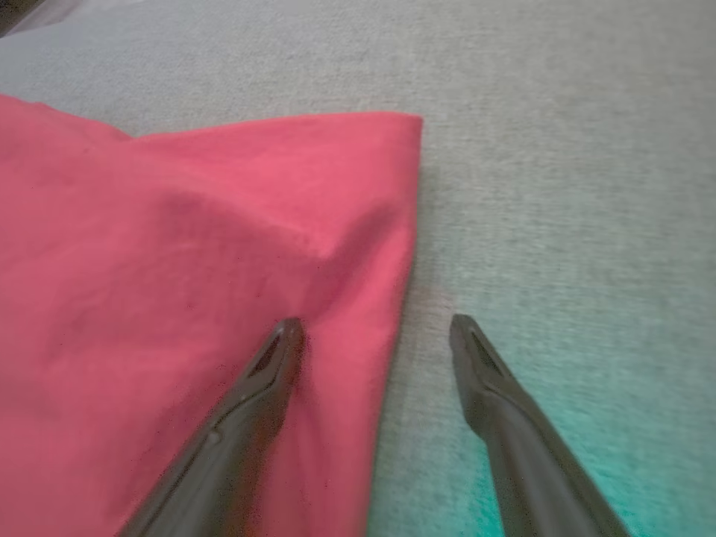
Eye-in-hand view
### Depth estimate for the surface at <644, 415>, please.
Approx. 8.3 centimeters

